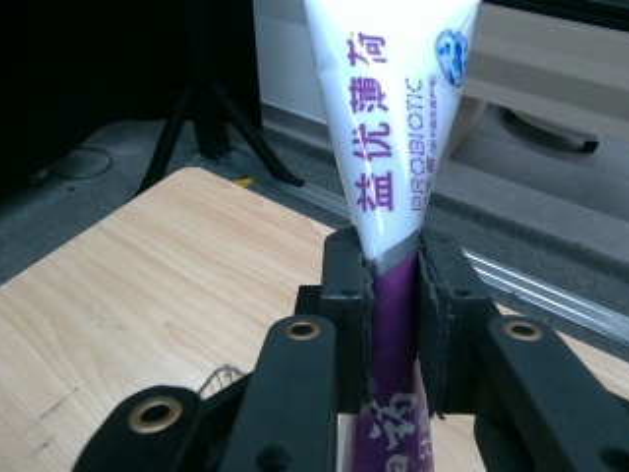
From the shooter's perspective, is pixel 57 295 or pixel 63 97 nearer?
pixel 57 295

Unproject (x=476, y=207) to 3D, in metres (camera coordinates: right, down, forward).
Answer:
(0.536, -0.094, 1.370)

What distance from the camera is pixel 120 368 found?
36.1cm

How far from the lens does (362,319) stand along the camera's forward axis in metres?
0.076

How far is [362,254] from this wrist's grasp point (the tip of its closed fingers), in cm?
2.0

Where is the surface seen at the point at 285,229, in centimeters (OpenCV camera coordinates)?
(-3.0, -0.8, 47.2)

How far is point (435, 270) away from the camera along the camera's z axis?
84 mm

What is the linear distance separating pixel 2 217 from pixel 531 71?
5.404ft

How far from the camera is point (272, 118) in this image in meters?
1.755

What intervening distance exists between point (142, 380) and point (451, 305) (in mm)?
339

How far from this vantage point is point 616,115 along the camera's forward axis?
1051 millimetres

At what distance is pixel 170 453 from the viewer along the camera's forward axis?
0.171 feet

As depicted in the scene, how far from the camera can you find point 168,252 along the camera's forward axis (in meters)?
0.451

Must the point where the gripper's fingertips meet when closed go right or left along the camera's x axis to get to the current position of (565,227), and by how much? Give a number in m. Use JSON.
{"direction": "right", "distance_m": 0.778}

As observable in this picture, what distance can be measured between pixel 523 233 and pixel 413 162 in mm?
1351

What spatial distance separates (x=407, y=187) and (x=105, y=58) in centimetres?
158.8

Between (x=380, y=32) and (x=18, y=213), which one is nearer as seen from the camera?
(x=380, y=32)

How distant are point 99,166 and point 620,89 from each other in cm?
166.1

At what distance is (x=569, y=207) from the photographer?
1.353 metres

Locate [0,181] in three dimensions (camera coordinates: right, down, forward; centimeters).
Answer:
(-94.2, -16.3, 136.3)

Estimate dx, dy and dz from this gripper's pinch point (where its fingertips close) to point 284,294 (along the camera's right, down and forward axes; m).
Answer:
(-0.046, 0.048, 0.298)

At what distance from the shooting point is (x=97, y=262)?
44.3 cm

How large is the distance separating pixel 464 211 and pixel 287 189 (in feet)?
1.967

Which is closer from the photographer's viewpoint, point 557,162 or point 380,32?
point 380,32

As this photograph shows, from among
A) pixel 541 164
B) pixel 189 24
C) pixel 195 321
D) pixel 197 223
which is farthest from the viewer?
pixel 541 164

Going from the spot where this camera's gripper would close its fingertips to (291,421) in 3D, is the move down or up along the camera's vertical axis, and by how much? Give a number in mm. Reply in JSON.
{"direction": "down", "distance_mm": 16}

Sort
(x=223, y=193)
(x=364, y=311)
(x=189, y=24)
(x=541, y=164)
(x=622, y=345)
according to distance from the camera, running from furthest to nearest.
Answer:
1. (x=541, y=164)
2. (x=189, y=24)
3. (x=622, y=345)
4. (x=223, y=193)
5. (x=364, y=311)
